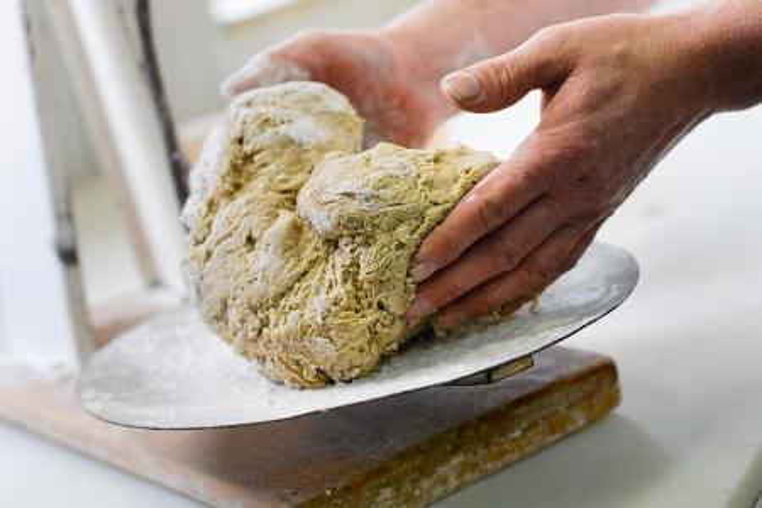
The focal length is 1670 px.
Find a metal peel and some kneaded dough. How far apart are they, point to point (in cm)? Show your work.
Metal peel: pixel (236, 386), depth ≈ 85.4 cm
Kneaded dough: pixel (312, 231), depth ≈ 83.6 cm
Difference in the image plane ≈ 8.9 cm
Depth difference = 85.4 − 83.6 = 1.8 cm
Total distance = √(difference in the image plane² + depth difference²) = √(8.9² + 1.8²) = 9.1 cm
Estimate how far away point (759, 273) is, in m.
1.00
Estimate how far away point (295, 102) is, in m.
0.89
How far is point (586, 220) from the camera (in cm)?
82.1
